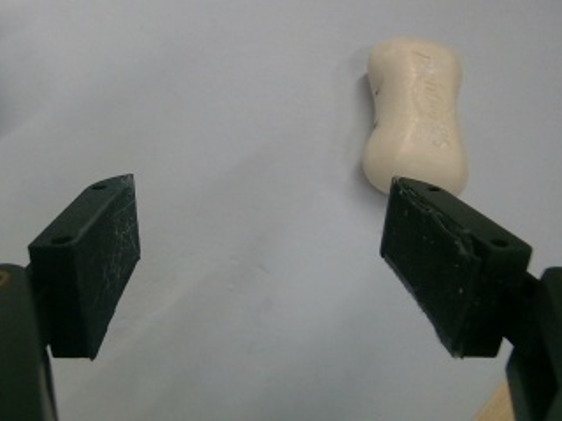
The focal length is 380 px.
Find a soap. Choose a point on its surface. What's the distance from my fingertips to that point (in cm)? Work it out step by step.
Where the fingertips would meet: at (254, 194), depth ≈ 10.8 cm
Soap: at (417, 113), depth ≈ 18.3 cm
Forward = object depth - fingertip depth = 18.3 - 10.8 = 7.5 cm
Right of the fingertips ≈ 8.2 cm
Down from the fingertips ≈ -4.2 cm
Total distance = √(forward² + right² + down²) = √(7.5² + 8.2² + (-4.2)²) = 11.9 cm
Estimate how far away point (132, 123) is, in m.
0.199
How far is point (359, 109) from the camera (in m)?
0.218
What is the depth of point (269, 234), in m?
0.186
